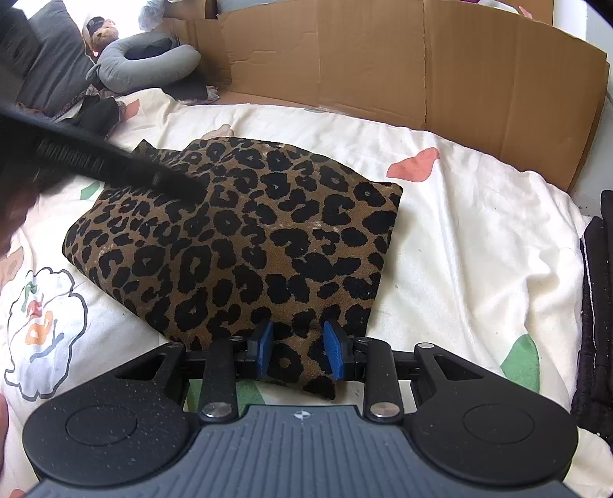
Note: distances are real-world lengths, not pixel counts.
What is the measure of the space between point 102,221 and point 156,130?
0.986 feet

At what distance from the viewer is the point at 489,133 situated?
293mm

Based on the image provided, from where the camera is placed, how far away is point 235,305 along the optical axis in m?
0.169

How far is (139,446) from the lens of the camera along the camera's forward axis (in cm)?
4.0

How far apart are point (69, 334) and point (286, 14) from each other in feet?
1.910

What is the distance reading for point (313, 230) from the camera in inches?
8.03

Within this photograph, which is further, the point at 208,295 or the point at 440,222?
the point at 440,222

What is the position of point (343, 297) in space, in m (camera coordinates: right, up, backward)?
(0.023, -0.022, -0.173)

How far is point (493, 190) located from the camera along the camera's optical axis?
0.245 metres

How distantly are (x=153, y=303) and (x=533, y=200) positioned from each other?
35.6 centimetres

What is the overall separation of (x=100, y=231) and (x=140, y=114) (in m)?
0.390

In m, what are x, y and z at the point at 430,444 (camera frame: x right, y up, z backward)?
(0.024, -0.035, -0.043)

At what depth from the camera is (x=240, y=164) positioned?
24.4 cm

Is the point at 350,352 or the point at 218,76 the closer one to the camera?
the point at 350,352

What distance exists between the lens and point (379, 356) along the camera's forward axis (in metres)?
0.085

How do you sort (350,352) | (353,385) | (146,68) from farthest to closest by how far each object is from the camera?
(146,68) → (353,385) → (350,352)

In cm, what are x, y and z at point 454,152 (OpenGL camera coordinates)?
(18.2, 13.4, -30.1)

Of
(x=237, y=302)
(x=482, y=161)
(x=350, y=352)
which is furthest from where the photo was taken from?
(x=482, y=161)

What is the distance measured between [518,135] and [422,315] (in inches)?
11.30

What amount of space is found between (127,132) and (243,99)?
0.272m

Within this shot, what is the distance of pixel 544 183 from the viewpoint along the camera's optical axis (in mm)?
234

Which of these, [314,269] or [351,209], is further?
[351,209]

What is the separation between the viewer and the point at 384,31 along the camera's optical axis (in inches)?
11.80
